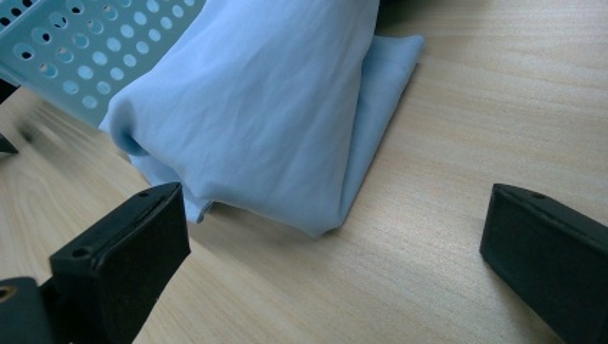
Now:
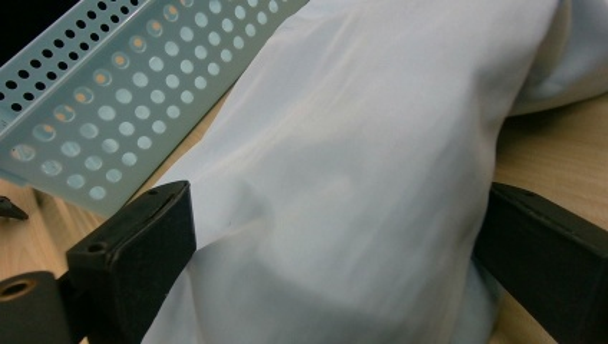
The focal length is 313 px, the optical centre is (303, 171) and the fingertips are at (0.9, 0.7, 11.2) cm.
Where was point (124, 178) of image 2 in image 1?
[112, 91]
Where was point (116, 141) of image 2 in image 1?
[105, 55]
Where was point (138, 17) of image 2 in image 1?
out of view
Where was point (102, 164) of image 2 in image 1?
[93, 74]
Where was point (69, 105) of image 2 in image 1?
[63, 13]
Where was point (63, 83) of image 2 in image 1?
out of view
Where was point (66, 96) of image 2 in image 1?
[60, 3]
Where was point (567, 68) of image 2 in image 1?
out of view
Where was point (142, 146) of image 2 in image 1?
[128, 64]
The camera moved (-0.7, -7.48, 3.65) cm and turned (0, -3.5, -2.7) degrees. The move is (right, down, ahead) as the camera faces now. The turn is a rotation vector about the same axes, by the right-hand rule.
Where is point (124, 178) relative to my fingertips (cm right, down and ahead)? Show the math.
In image 1: (112, 91)
Lens distortion: small
Without the rotation = (112, 91) rotated by (0, 3.5, 2.7) degrees = (141, 86)
Disparity in y = 86 − 178 = -92 px
Pixels from centre = 86 − 171 = -85 px
Depth = (focal length × move down − pixels from centre × move ahead) ÷ disparity = (313 × (-7.48) − (-85) × 3.65) ÷ (-92) = (-2341.24 − (-310.25)) ÷ (-92) = -2030.99 ÷ (-92) = 22.1 cm
Right of the camera ≈ -12.8 cm
Down from the camera ≈ 0.5 cm
From the fingertips = (right, down, depth) − fingertips = (-12.8, 0.5, 22.1) − (0.9, 0.7, 11.2) = (-13.7, -0.2, 10.9) cm
Between the fingers? no
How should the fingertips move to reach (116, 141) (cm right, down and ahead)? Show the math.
In image 1: (105, 55)
Lens distortion: small
Without the rotation = (105, 55) rotated by (0, 3.5, 2.7) degrees = (136, 51)
Disparity in y = 51 − 141 = -90 px
Pixels from centre = 51 − 171 = -120 px
Depth = (focal length × move down − pixels from centre × move ahead) ÷ disparity = (313 × (-7.48) − (-120) × 3.65) ÷ (-90) = (-2341.24 − (-438)) ÷ (-90) = -1903.24 ÷ (-90) = 21.1 cm
Right of the camera = (x − centre x) × depth ÷ focal length = (116 − 303) × 21.1 ÷ 313 = -12.6 cm
Down from the camera = (y − centre y) × depth ÷ focal length = (141 − 171) × 21.1 ÷ 313 = -2.0 cm
From the fingertips = (right, down, depth) − fingertips = (-12.6, -2.0, 21.1) − (0.9, 0.7, 11.2) = (-13.5, -2.7, 9.9) cm
Between the fingers? no
